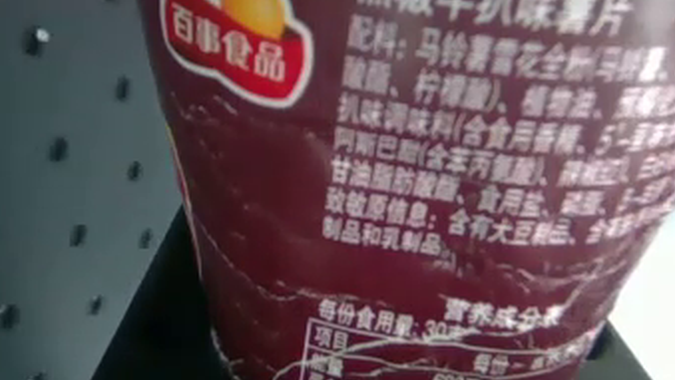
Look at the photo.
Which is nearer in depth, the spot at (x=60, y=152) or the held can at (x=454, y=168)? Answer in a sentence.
Looking at the spot at (x=60, y=152) and the held can at (x=454, y=168), the camera sits closer to the held can at (x=454, y=168).
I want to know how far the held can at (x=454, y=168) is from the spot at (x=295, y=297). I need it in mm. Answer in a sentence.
The spot at (x=295, y=297) lies at a distance from the held can at (x=454, y=168) of about 19 mm.
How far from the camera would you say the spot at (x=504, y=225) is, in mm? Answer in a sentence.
Relative to the camera, the spot at (x=504, y=225) sits at a depth of 49 mm.
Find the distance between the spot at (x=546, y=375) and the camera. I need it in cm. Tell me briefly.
The spot at (x=546, y=375) sits 6.2 cm from the camera.
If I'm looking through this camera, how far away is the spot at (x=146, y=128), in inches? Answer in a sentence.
The distance from the camera to the spot at (x=146, y=128) is 6.5 in.
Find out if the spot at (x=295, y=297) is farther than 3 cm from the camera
Yes.
